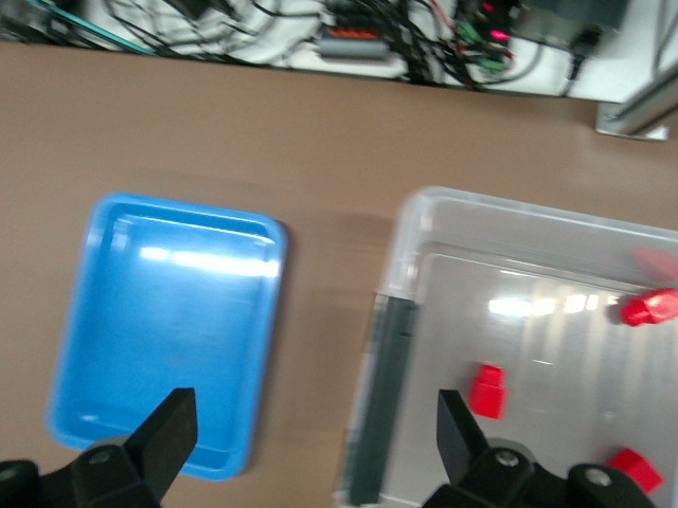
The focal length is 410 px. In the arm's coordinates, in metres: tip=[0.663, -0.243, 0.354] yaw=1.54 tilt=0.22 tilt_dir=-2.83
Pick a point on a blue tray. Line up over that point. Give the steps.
Blue tray: at (175, 293)
Where the gripper would land: (357, 342)
Error right in the image ≈ -0.240 m
Error up in the image ≈ 0.065 m
Image right, in the arm's axes = (cos(yaw), sin(yaw)) = (cos(1.54), sin(1.54)) = (0.031, 1.000)
Image up, in the arm's axes = (-sin(yaw), cos(yaw)) = (-1.000, 0.031)
Move = error right · image right + error up · image up = -0.240 · (0.031, 1.000) + 0.065 · (-1.000, 0.031) = (-0.072, -0.238) m
Goal = tip + move = (0.663, -0.243) + (-0.072, -0.238) = (0.591, -0.481) m
Distance to move = √((-0.072)² + (-0.238)²) = 0.249 m
Lined up to begin with (within 0.02 m)? 0.249 ≥ 0.02, so no
